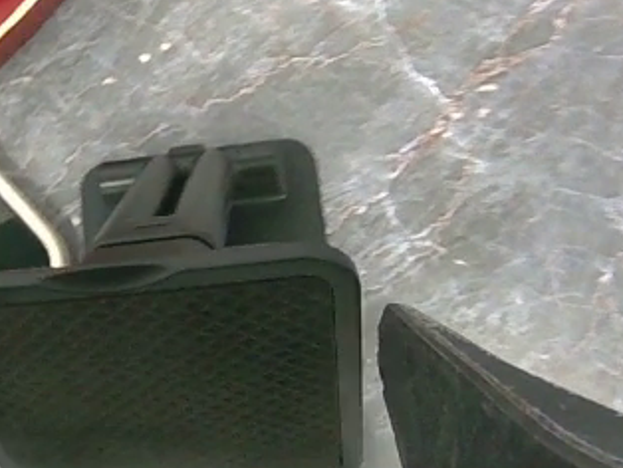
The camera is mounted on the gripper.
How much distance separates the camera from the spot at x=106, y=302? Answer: Around 11 cm.
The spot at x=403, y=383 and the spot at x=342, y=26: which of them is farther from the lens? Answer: The spot at x=342, y=26.
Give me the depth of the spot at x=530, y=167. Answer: Around 23 cm.
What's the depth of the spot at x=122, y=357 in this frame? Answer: Around 11 cm.
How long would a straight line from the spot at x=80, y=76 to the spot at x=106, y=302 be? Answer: Around 15 cm.
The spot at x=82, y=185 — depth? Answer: Around 23 cm.
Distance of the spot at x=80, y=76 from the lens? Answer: Around 24 cm.
